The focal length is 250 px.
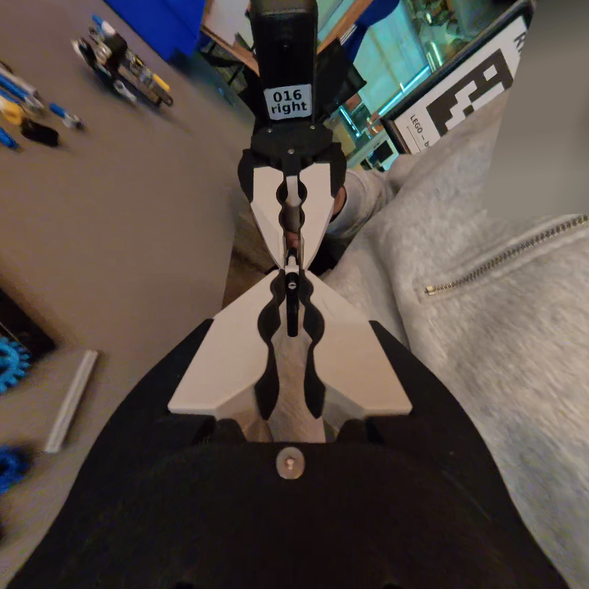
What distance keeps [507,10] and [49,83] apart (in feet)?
2.56

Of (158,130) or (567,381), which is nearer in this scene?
(567,381)

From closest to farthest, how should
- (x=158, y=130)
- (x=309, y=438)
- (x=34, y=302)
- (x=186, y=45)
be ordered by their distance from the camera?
(x=34, y=302) < (x=309, y=438) < (x=158, y=130) < (x=186, y=45)

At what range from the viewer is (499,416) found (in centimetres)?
14.1

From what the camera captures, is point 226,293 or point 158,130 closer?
point 226,293

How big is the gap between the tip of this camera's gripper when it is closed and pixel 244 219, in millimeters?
157

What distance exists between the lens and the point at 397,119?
60.8 centimetres

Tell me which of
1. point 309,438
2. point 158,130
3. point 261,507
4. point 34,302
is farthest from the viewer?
point 158,130

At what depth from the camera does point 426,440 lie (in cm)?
5.8

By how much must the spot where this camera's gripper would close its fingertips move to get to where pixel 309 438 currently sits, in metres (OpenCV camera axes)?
(0.011, 0.119, 0.027)

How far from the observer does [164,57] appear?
12.90 inches

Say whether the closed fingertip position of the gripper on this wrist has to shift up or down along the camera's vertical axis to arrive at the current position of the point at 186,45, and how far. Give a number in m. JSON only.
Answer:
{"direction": "up", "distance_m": 0.306}

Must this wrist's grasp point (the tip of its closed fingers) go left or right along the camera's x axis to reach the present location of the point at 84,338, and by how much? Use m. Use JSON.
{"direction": "left", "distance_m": 0.099}

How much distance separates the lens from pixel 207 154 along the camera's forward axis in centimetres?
29.2

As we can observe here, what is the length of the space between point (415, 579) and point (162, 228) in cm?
20.9

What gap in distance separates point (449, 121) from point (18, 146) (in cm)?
76.0

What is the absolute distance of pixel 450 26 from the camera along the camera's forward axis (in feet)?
11.42

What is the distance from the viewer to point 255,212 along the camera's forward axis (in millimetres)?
185

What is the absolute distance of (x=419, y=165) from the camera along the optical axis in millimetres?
280

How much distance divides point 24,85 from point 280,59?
16.4 cm

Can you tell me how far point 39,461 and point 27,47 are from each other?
26.9cm

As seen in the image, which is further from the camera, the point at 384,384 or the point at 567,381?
the point at 567,381

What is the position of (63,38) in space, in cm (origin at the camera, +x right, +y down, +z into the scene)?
(-19.3, -21.4, 20.7)

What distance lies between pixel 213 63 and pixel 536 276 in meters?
1.71

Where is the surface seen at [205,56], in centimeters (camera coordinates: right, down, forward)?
(-42.6, -113.7, 118.1)

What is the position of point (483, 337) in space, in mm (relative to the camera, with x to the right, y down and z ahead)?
(123, 28, 161)

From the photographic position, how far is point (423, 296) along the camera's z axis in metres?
0.21
